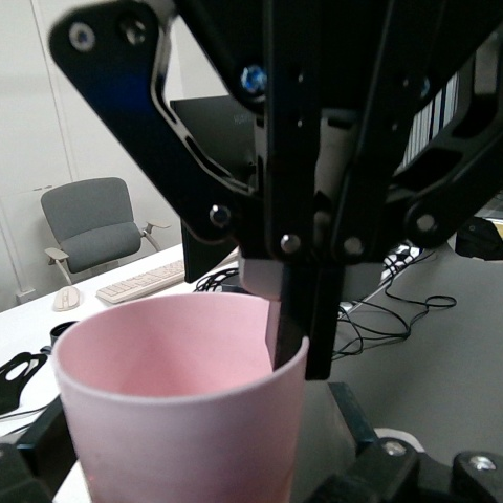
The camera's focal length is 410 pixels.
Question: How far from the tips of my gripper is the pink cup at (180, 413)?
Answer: 2.8 inches from the fingertips.

